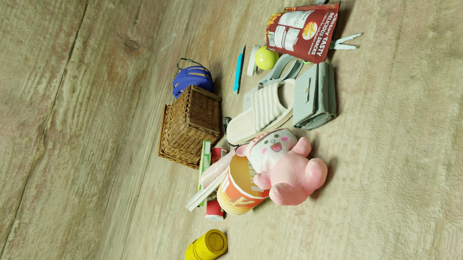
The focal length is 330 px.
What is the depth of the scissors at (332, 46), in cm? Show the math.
Edge pixels: (302, 60), (362, 33)
Real size parallel to the image plane: about 14.4 cm
Apparent size = sqrt((362 - 302)^2 + (60 - 33)^2) = 66 px
Depth = focal length * real size / apparent size = 330 * 14.4 / 66 = 72.0 cm
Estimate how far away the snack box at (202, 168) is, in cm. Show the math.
Edge pixels: (209, 140), (198, 206)
Real size parallel to the image plane: about 20.7 cm
Apparent size = sqrt((209 - 198)^2 + (206 - 140)^2) = 67 px
Depth = focal length * real size / apparent size = 330 * 20.7 / 67 = 102.0 cm
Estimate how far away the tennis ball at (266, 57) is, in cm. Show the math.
Edge pixels: (255, 52), (275, 64)
Real size parallel to the image plane: about 6.1 cm
Apparent size = sqrt((275 - 255)^2 + (64 - 52)^2) = 23 px
Depth = focal length * real size / apparent size = 330 * 6.1 / 23 = 87.5 cm
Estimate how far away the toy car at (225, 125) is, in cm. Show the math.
Edge pixels: (225, 116), (233, 146)
Real size parallel to the image plane: about 9.4 cm
Apparent size = sqrt((233 - 225)^2 + (146 - 116)^2) = 31 px
Depth = focal length * real size / apparent size = 330 * 9.4 / 31 = 100.1 cm
